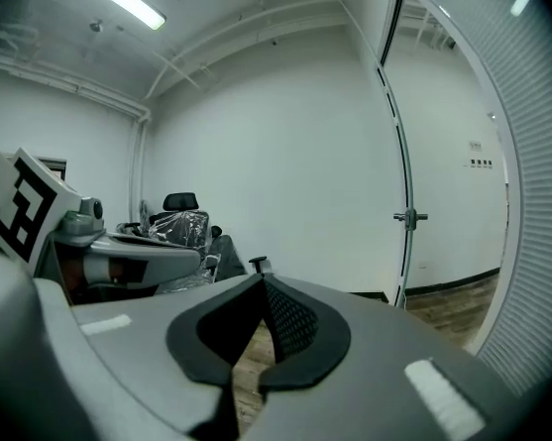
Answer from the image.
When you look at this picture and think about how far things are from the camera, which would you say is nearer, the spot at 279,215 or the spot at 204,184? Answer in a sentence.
Between the spot at 279,215 and the spot at 204,184, the lens is nearest to the spot at 279,215.
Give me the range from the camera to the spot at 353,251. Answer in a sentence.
Seen from the camera, the spot at 353,251 lies at a depth of 4.2 feet.
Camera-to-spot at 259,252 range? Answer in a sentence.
The image puts the spot at 259,252 at a depth of 5.2 feet.
